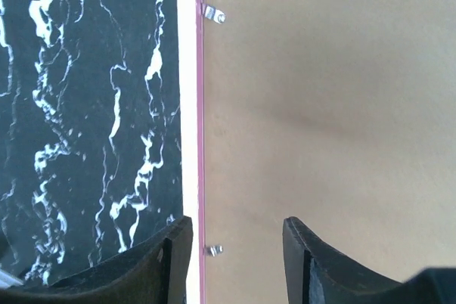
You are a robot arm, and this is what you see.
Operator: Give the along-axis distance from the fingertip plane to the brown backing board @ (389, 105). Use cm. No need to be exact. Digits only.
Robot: 10
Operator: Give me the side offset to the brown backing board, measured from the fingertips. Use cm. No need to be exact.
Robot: 10 right
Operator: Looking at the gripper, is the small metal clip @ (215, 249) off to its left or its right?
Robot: left
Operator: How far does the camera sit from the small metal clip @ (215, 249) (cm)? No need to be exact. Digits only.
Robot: 31
